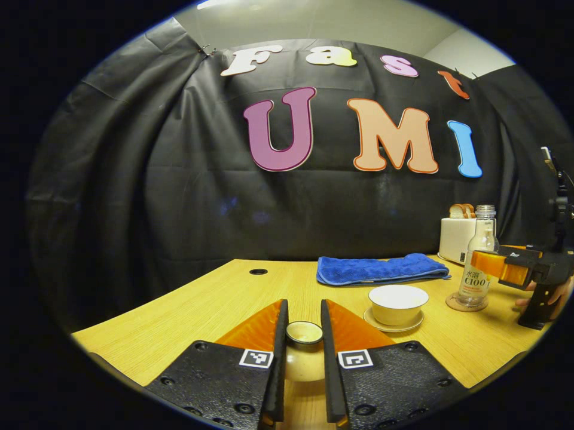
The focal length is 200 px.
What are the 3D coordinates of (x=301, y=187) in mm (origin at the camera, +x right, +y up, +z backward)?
(46, 102, -607)

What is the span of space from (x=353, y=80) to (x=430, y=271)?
78.3 cm

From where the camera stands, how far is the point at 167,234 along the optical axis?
0.571 m

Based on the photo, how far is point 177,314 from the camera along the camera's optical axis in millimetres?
233

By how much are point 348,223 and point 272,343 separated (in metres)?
0.556

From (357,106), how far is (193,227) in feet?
2.384

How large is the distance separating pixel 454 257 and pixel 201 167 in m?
0.924

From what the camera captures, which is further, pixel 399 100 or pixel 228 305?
pixel 399 100

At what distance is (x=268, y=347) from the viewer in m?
0.079

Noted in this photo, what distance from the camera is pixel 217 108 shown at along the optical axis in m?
0.628

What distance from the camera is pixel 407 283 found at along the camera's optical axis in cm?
35.1

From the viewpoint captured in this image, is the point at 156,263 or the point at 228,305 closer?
the point at 228,305

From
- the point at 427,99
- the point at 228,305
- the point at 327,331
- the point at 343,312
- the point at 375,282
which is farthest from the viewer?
the point at 427,99

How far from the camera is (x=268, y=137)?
23.13 inches

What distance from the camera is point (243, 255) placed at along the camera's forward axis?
0.675m

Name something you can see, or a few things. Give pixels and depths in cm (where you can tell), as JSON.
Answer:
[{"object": "open teacup", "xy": [399, 303], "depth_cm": 18.5}, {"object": "water bottle", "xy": [473, 286]}, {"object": "teacup lid", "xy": [304, 352]}]

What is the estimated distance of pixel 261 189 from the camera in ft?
2.123

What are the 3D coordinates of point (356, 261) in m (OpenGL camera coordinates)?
(0.199, -0.152, -0.508)
